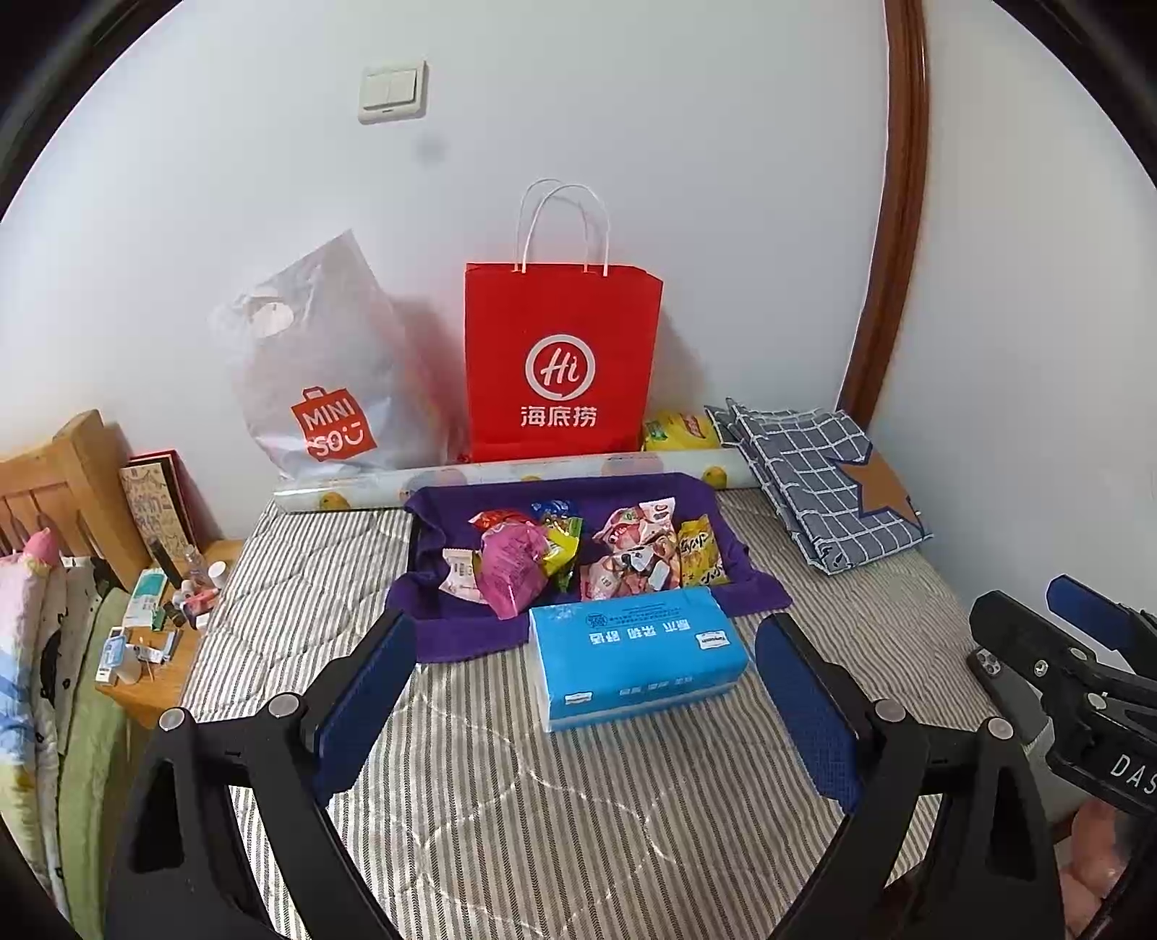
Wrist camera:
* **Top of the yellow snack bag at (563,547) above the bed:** 6 cm
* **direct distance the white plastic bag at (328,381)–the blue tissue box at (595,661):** 40 cm
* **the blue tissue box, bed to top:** 6 cm
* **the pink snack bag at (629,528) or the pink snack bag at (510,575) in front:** the pink snack bag at (510,575)
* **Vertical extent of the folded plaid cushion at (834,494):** 9 cm
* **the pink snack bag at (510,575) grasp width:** 6 cm
